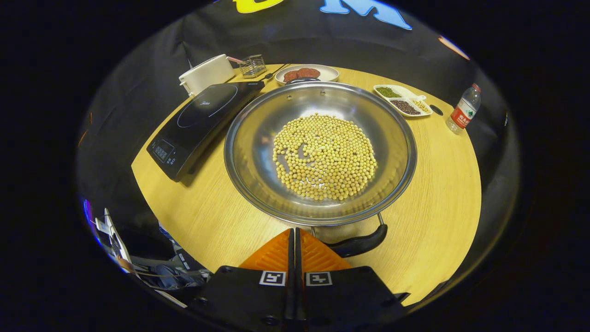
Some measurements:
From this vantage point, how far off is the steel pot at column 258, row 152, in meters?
0.224 m
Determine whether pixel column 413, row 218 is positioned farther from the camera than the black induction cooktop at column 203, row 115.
No
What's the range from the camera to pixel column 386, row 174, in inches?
7.0 in
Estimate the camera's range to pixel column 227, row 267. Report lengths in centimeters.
6.3 cm
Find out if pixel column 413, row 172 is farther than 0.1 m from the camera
Yes
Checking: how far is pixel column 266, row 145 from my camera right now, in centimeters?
23.7 cm
